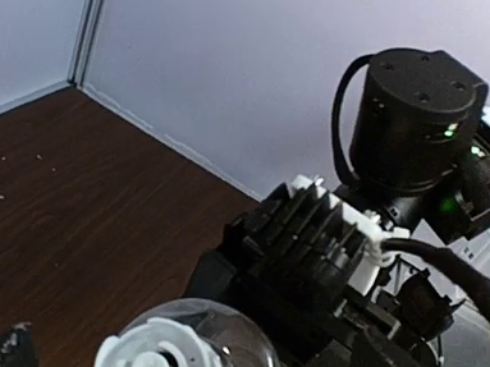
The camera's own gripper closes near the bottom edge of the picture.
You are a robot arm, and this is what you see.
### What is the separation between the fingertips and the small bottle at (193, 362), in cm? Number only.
1.3

